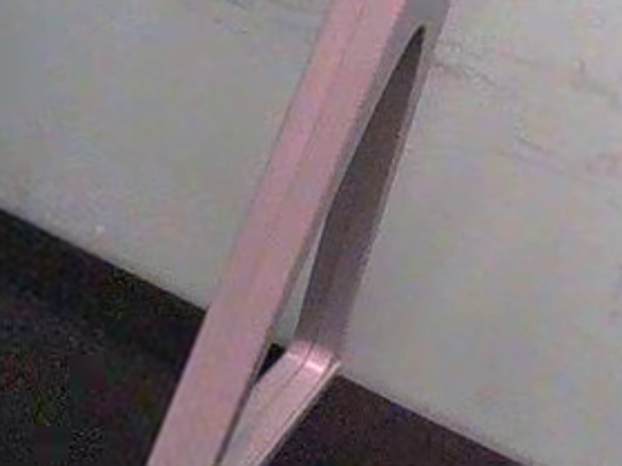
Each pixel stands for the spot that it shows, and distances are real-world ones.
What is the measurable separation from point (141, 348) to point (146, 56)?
14.4 cm

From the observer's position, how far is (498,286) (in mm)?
412

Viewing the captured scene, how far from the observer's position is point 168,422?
292 mm

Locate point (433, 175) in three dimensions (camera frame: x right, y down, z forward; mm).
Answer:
(57, -27, 406)

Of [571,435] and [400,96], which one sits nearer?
[400,96]

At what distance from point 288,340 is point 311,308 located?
0.05 m

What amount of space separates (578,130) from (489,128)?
3.9 centimetres

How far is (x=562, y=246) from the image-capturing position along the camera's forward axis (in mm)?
397

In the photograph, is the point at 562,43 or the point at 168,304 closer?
the point at 562,43

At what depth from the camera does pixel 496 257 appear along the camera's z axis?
1.339 feet

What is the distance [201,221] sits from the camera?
0.46 metres

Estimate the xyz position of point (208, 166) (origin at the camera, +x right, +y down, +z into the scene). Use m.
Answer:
(-0.051, -0.033, 0.452)

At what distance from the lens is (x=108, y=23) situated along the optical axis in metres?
0.45

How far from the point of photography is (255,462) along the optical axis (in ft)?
1.16

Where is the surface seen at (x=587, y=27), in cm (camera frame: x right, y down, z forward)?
(11.7, -8.6, 36.7)

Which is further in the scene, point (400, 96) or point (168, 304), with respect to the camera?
point (168, 304)

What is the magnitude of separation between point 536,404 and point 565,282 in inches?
2.56

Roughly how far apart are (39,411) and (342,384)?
0.493 ft

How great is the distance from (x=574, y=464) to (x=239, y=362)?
22.0 centimetres

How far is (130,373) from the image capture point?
15.71 inches

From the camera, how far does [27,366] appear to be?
1.251ft
